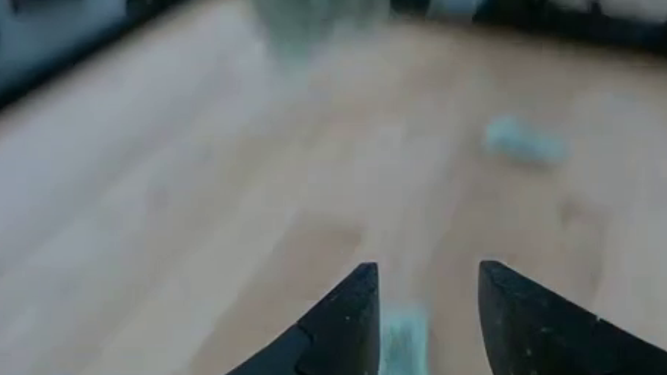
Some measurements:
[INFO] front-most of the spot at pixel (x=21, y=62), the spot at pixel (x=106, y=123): spot at pixel (x=106, y=123)
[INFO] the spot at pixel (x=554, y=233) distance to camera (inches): 11.3
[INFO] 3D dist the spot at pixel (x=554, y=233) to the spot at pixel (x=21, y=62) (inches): 111.0
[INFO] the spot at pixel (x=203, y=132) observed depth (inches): 15.8
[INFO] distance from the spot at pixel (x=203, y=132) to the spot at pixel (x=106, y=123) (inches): 3.5
